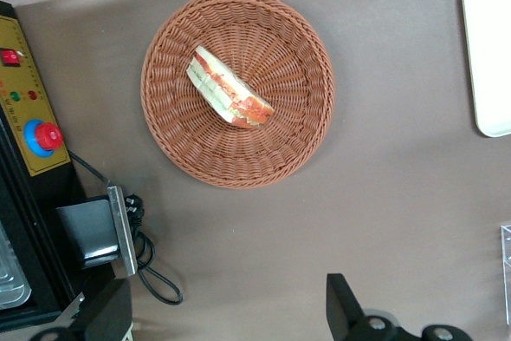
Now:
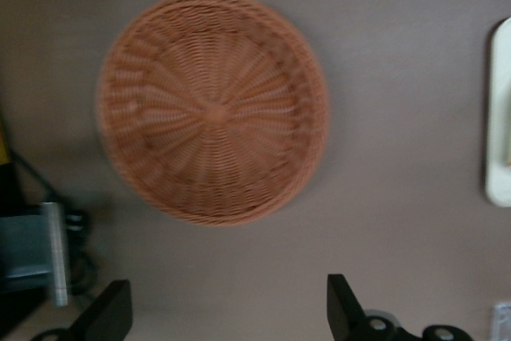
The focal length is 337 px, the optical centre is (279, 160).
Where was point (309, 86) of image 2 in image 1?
[316, 57]
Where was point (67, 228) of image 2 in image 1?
[126, 209]
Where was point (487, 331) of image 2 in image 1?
[496, 252]
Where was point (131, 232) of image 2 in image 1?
[179, 209]
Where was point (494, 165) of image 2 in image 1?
[481, 103]
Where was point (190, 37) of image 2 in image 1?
[209, 32]
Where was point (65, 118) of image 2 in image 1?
[112, 117]
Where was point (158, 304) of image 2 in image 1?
[210, 269]
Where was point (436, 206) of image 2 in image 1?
[436, 147]
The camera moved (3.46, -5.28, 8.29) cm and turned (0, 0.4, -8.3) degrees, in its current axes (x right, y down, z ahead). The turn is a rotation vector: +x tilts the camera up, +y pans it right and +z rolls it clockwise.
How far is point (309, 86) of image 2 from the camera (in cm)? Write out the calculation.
In image 1: (316, 57)
Lens distortion: small
Corrected for the turn = (316, 57) rotated by (0, -0.4, 8.3) degrees = (328, 63)
Disparity in y = 63 - 86 = -23 px
Pixels from centre = 63 - 160 = -97 px
Depth = (focal length * move down - pixels from centre * move ahead) / disparity = (337 * (-5.28) - (-97) * 8.29) / (-23) = (-1779.36 - (-804.13)) / (-23) = -975.23 / (-23) = 42.4 cm
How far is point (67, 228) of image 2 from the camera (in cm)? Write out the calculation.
In image 1: (126, 209)
Lens distortion: small
Corrected for the turn = (126, 209) rotated by (0, -0.4, 8.3) degrees = (118, 186)
Disparity in x = 118 - 67 = 51 px
Pixels from centre = 118 - 279 = -161 px
Depth = (focal length * move right - pixels from centre * move ahead) / disparity = (337 * 3.46 - (-161) * 8.29) / 51 = (1166.02 - (-1334.69)) / 51 = 2500.71 / 51 = 49.0 cm
